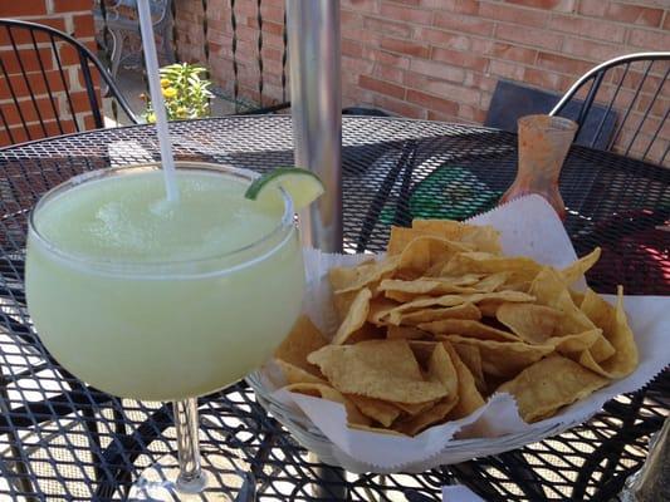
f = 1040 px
[INFO] the pale green drink at pixel (x=161, y=280) range from camera (cm): 49.5
[INFO] viewer distance to the tortilla chip at pixel (x=448, y=301) (cm): 57.4
[INFO] depth reading for the chip basket at pixel (x=352, y=464) (cm): 54.5
[INFO] the lime wedge at pixel (x=291, y=183) distance from viewpoint (cm): 55.7
